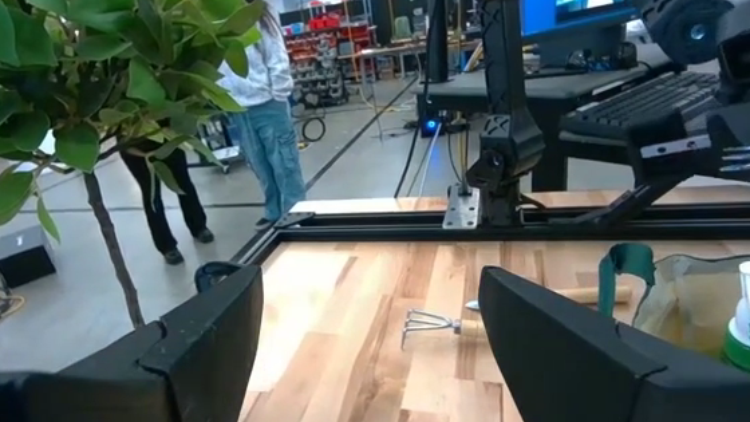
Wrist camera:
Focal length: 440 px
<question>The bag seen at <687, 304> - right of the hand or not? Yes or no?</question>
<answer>Yes</answer>
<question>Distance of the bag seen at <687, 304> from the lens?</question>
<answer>Approximately 28.7 cm</answer>
